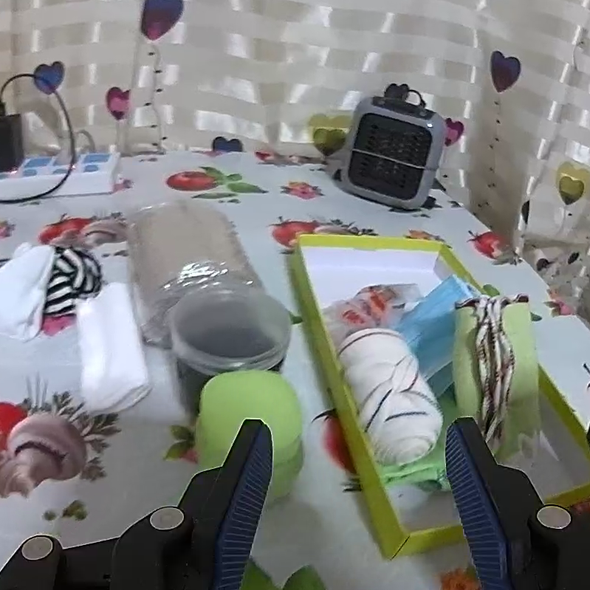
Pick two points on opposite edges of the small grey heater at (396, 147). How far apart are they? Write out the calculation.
True size ≈ 12.0 cm
Opposite edges: (350, 127), (438, 165)
Size in pixels = √((438 − 350)² + (165 − 127)²) = 96 px
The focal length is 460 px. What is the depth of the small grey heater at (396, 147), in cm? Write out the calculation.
Distance from the camera = focal length × true size / size in pixels = 460 × 12.0 / 96 = 57.5 cm
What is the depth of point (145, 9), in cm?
43.4
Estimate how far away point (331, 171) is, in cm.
64.9
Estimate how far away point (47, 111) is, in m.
0.475
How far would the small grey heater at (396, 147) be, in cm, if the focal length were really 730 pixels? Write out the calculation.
Distance from the camera = focal length × true size / size in pixels = 730 × 12.0 / 96 = 91.2 cm
